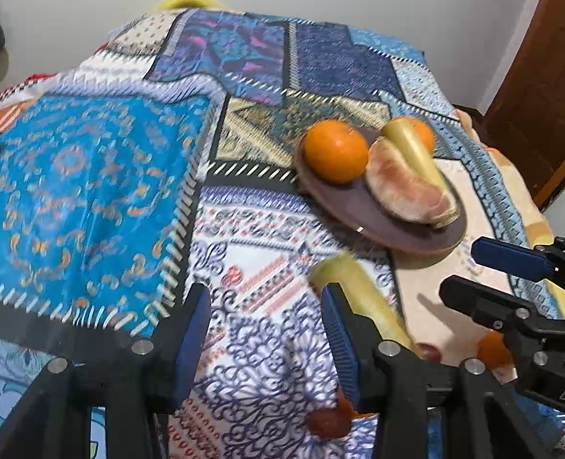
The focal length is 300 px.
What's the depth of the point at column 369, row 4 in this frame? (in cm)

108.4

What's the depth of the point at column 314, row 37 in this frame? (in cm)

49.8

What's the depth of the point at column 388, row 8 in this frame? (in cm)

111.5

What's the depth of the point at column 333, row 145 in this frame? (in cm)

25.2

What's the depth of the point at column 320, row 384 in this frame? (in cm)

17.5

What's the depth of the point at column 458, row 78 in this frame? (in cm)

157.6

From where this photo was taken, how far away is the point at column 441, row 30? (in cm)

124.7

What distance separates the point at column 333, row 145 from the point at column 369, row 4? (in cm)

135.5

